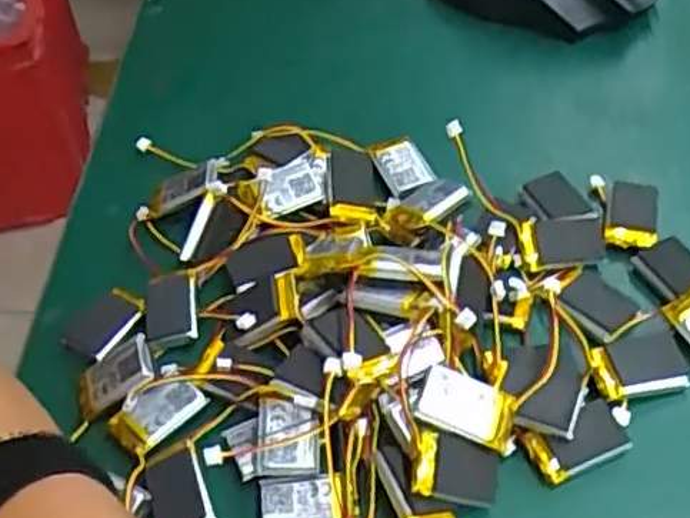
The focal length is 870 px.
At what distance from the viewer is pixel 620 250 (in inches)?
13.70

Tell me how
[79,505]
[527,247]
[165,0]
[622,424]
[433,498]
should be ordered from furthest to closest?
[165,0]
[527,247]
[622,424]
[433,498]
[79,505]

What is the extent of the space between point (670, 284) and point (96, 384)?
0.22 m

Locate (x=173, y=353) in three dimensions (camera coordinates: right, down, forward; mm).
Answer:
(-65, 36, 331)

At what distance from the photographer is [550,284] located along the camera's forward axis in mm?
320

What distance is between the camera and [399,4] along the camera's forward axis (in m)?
0.47

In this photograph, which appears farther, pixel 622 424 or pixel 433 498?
pixel 622 424

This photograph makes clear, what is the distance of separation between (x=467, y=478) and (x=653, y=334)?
9.4cm

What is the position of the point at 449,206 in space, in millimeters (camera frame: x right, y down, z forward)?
(41, -20, 344)

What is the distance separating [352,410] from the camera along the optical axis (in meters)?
0.29

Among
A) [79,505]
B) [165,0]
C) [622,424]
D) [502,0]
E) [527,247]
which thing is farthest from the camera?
[165,0]

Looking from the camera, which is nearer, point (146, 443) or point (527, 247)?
point (146, 443)

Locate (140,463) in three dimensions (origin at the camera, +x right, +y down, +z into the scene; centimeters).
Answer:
(-7.0, 7.0, 29.7)

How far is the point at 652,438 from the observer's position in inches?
11.75

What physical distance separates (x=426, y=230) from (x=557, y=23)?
0.16 metres

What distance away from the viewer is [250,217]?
1.157 feet

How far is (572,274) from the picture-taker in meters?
0.34

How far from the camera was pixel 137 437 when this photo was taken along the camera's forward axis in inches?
11.88

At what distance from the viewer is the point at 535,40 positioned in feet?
1.44

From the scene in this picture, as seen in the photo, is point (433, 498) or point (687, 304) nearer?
point (433, 498)

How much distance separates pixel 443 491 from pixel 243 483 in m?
0.07

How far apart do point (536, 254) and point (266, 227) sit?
10.9 centimetres

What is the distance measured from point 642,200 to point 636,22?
12.7 centimetres
